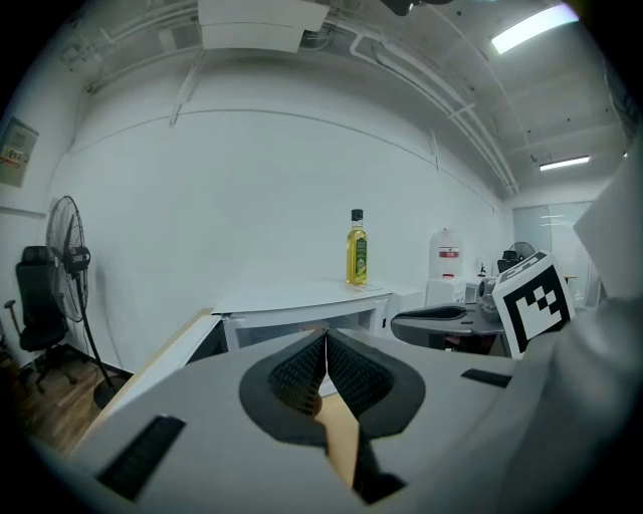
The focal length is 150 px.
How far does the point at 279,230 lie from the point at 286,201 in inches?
7.46

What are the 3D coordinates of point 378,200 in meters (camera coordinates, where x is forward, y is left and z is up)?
(1.118, -0.434, 0.441)

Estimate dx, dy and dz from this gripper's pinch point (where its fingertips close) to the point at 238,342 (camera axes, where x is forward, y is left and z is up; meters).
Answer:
(0.106, 0.150, -0.093)

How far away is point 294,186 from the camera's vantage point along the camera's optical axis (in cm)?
91.1

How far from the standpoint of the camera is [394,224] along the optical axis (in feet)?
3.84

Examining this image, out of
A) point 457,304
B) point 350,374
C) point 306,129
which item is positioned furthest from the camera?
point 306,129

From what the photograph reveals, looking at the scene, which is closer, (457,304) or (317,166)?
(457,304)

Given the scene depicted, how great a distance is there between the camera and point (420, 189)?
1.30 metres

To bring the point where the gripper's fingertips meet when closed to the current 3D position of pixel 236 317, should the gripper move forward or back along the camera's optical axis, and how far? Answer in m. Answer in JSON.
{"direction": "forward", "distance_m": 0.093}

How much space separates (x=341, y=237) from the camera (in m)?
1.02

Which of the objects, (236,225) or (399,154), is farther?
(399,154)

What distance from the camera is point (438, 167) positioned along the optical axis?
1446mm

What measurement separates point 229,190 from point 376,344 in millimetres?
1023

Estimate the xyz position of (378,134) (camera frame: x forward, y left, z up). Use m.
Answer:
(1.138, -0.511, 1.135)

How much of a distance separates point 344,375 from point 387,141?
1702 millimetres

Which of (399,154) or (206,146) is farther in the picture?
(399,154)

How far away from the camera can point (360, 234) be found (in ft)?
1.29

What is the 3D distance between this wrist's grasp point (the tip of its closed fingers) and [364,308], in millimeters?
206

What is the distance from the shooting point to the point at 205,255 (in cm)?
75.6

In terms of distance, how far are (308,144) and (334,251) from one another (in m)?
0.79

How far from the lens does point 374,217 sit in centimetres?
110.4

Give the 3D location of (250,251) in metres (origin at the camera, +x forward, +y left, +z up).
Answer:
(0.840, 0.425, 0.027)

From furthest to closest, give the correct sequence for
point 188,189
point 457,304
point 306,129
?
point 306,129, point 188,189, point 457,304

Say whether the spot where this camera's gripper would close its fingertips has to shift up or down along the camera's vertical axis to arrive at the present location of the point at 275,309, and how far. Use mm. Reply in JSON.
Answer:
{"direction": "down", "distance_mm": 31}

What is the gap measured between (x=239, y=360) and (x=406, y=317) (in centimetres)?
18.9

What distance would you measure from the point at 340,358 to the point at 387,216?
123.6 centimetres

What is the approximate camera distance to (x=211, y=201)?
752 mm
